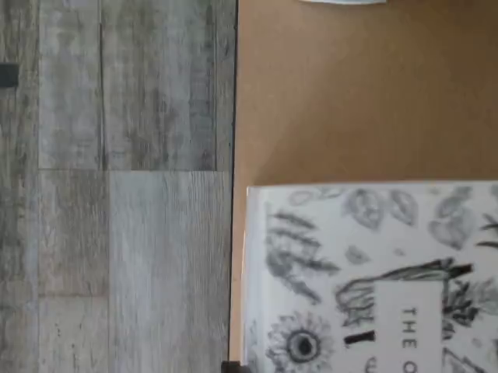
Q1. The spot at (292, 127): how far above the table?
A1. It's 0.0 centimetres up.

